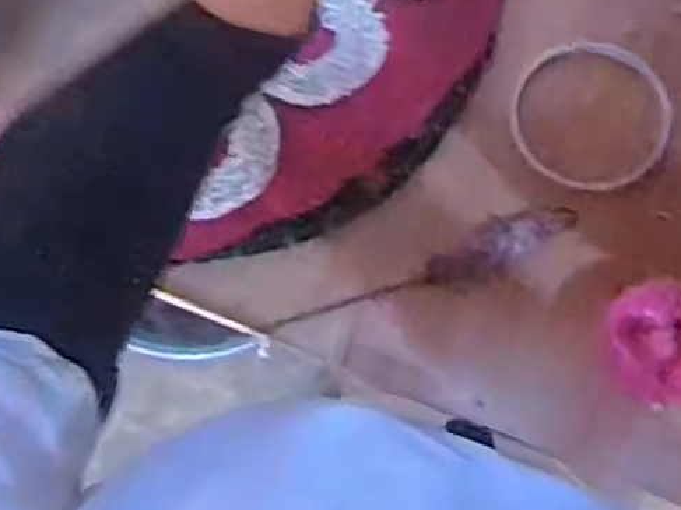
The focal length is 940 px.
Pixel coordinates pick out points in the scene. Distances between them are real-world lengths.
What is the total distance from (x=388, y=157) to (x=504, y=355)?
125 millimetres

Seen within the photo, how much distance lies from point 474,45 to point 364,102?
0.07 metres

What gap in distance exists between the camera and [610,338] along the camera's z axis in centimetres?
48.4

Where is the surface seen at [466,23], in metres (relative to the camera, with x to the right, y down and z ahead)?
(0.073, -0.132, 0.522)

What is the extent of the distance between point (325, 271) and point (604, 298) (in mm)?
150

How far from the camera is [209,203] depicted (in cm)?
51.3

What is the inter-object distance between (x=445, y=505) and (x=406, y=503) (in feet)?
0.05

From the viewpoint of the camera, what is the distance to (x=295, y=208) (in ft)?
1.68

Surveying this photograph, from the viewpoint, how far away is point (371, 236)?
0.51 m

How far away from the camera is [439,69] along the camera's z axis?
1.698 ft

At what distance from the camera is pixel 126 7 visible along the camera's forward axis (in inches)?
6.99

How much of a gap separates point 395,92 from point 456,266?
10.2 cm

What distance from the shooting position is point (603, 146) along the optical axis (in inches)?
19.80

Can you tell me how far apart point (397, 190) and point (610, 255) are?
120 mm

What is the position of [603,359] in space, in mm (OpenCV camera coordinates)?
(139, 55, 484)

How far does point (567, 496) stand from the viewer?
376 mm

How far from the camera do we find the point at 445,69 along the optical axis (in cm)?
51.7

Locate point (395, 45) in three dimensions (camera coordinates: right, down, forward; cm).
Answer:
(3.2, -11.9, 52.3)
